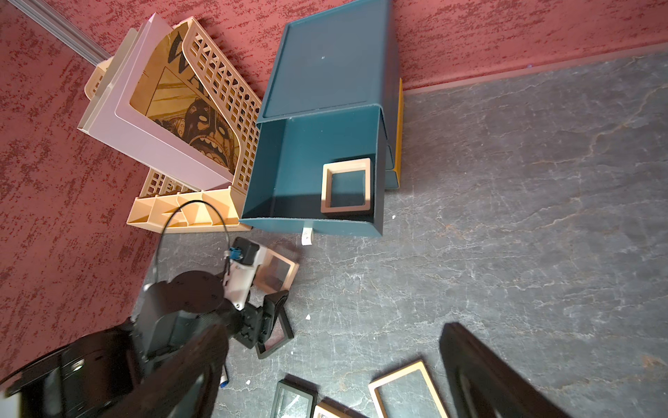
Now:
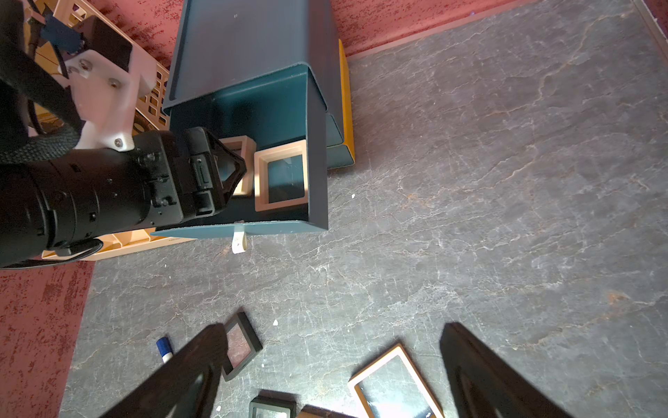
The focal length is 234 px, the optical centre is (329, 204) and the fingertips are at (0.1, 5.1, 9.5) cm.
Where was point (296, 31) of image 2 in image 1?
[373, 78]
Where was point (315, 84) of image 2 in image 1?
[383, 121]
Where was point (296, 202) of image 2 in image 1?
[357, 209]
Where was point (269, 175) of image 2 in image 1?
[333, 184]
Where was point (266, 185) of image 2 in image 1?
[329, 192]
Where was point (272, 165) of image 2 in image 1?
[336, 176]
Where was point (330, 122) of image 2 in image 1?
[388, 150]
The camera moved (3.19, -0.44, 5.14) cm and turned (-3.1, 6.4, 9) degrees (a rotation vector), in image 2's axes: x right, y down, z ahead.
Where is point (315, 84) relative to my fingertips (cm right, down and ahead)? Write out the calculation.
Match in image 1: (383, 121)
Lens distortion: small
With the camera's turn undone = (383, 121) rotated by (3.1, -6.4, -9) degrees = (342, 102)
Shift in x = 342 − 315 = 27 px
Pixels from centre = 342 − 329 = 13 px
Depth = (focal length × move right − pixels from centre × move ahead) ÷ shift = (234 × 3.19 − 13 × 5.14) ÷ 27 = (746.46 − 66.82) ÷ 27 = 679.64 ÷ 27 = 25.2 cm
Right of the camera ≈ -1.4 cm
Down from the camera ≈ -12.0 cm
From the fingertips = (right, down, depth) − fingertips = (-1.4, -12.0, 25.2) − (0.1, 5.1, 9.5) = (-1.5, -17.1, 15.7) cm
Between the fingers? no
